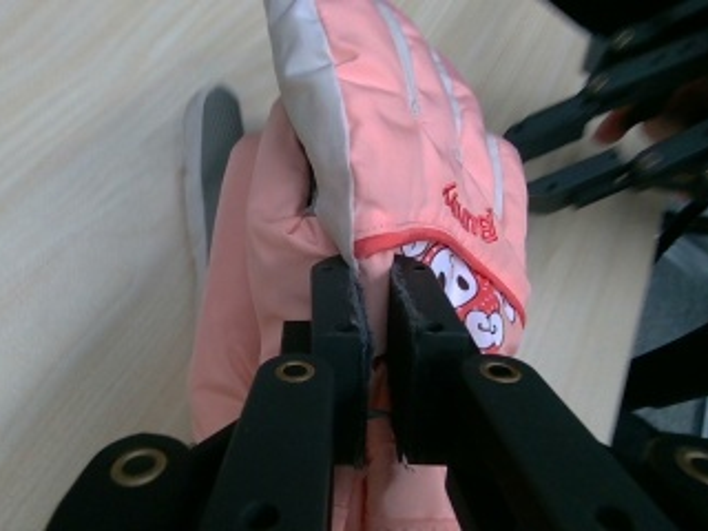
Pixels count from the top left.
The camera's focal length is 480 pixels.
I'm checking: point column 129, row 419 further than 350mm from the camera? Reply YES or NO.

NO

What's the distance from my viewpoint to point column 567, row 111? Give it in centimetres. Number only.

21

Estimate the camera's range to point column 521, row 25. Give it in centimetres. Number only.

35

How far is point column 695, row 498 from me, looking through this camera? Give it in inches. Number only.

2

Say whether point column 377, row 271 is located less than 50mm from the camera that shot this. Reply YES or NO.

NO

